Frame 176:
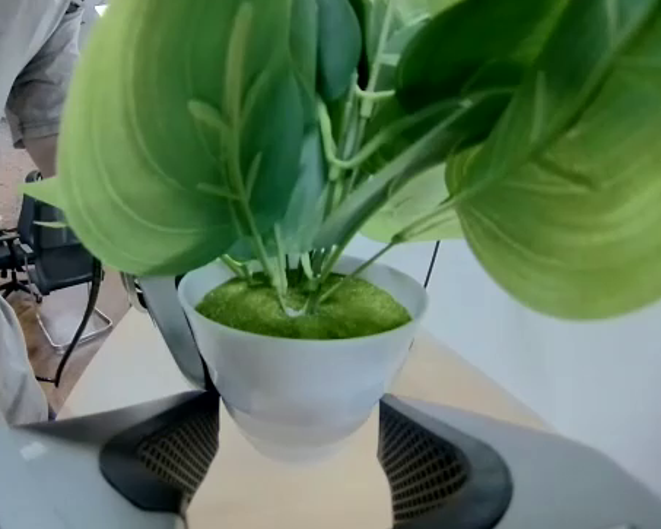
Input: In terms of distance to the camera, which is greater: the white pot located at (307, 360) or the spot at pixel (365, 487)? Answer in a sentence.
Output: That's the spot at pixel (365, 487).
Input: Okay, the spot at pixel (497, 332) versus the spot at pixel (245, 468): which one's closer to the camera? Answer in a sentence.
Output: The spot at pixel (245, 468) is closest.
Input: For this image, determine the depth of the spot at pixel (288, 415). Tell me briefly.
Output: About 7.9 cm from the camera.
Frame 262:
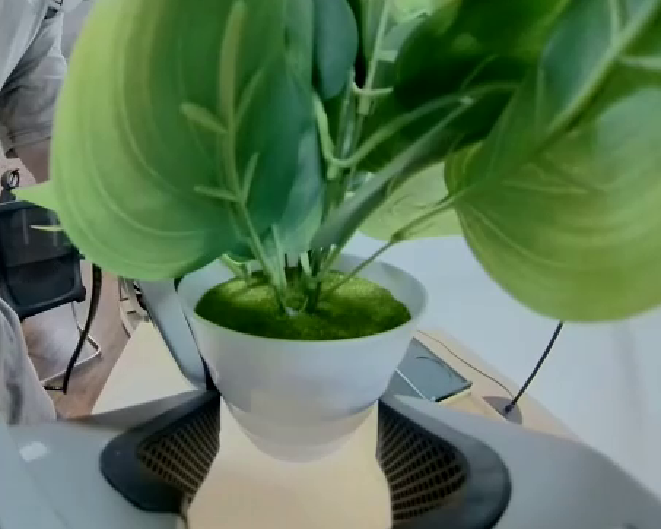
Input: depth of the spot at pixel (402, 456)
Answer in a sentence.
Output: I'd estimate 7.8 cm.
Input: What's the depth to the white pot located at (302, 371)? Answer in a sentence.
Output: I'd estimate 6.9 cm.
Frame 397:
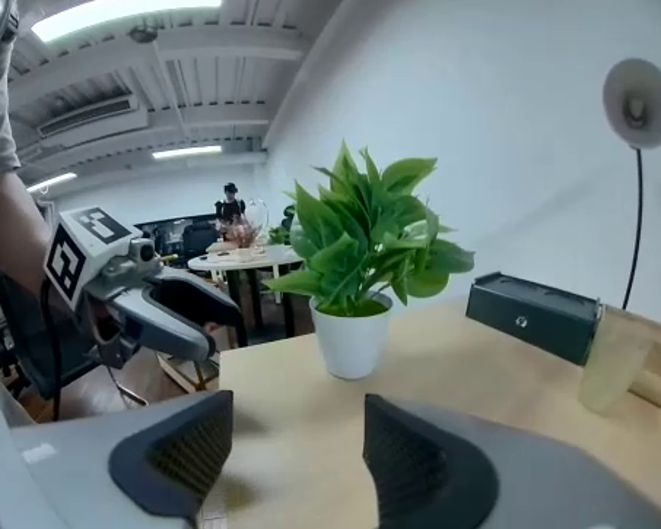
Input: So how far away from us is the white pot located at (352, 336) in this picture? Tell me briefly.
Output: 23.0 cm, roughly.
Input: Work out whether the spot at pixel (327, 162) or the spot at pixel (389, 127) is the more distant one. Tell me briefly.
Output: Looks like the spot at pixel (327, 162).
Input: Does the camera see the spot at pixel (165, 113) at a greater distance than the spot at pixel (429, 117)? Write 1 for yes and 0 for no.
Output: 1
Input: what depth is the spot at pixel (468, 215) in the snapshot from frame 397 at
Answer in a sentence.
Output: I'd say 83.3 cm.
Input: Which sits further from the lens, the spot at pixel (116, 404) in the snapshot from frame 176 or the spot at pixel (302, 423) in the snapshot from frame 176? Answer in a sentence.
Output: The spot at pixel (116, 404) in the snapshot from frame 176 is further away.
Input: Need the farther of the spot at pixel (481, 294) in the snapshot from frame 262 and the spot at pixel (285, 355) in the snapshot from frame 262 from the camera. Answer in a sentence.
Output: The farther one is the spot at pixel (481, 294) in the snapshot from frame 262.
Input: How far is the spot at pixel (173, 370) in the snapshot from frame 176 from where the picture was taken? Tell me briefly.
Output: Estimated at 28.1 cm.
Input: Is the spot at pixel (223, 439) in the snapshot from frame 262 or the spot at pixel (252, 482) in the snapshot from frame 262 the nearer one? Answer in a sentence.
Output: The spot at pixel (252, 482) in the snapshot from frame 262 is closer to the camera.
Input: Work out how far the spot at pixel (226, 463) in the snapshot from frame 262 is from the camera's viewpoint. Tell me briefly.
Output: 17.8 cm or so.
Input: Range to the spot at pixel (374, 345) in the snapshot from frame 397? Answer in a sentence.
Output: I'd estimate 24.3 cm.
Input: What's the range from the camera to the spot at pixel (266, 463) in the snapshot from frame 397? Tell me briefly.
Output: Looks like 13.7 cm.
